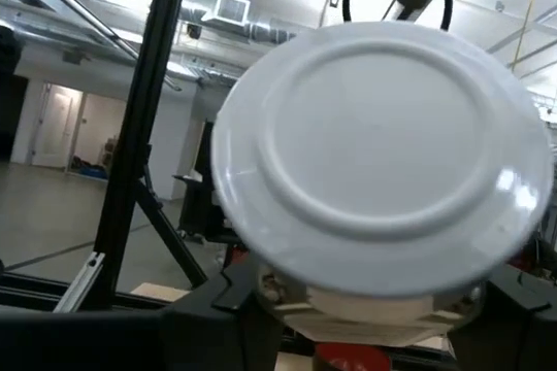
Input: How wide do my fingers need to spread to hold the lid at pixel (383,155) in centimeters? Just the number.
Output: 6
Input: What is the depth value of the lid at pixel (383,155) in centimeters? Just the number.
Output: 6
